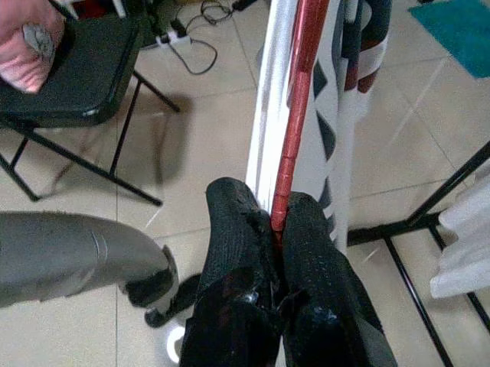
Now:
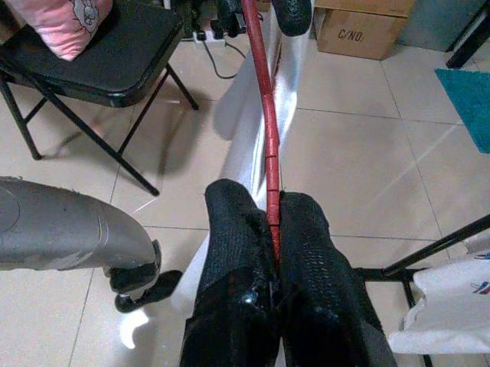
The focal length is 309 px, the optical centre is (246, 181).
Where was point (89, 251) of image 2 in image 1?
[90, 268]
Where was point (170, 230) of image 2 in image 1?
[182, 236]
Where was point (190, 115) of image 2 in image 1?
[173, 119]
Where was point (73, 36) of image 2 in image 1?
[32, 65]
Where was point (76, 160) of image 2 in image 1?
[73, 192]
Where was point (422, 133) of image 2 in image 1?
[411, 75]
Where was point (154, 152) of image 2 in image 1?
[147, 164]
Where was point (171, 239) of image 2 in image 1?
[184, 244]
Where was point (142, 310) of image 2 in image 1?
[174, 321]
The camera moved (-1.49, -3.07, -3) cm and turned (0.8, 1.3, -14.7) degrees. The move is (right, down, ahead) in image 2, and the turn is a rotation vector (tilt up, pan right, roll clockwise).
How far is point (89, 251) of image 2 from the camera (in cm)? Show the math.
In image 1: (90, 268)
Lens distortion: small
Corrected for the turn = (90, 268) rotated by (-0.8, -1.3, 14.7) degrees = (63, 230)
Disparity in x = 63 - 89 = -26 px
Pixels from centre = 63 - 246 = -183 px
Depth = (focal length * move right - pixels from centre * move ahead) / disparity = (309 * (-1.49) - (-183) * (-3)) / (-26) = (-460.41 - 549) / (-26) = -1009.41 / (-26) = 38.8 cm
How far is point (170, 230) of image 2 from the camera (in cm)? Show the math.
In image 1: (182, 236)
Lens distortion: small
Corrected for the turn = (182, 236) rotated by (-0.8, -1.3, 14.7) degrees = (162, 222)
Disparity in x = 162 - 170 = -8 px, too small to triangulate
Depth by eye ~ 94.7 cm
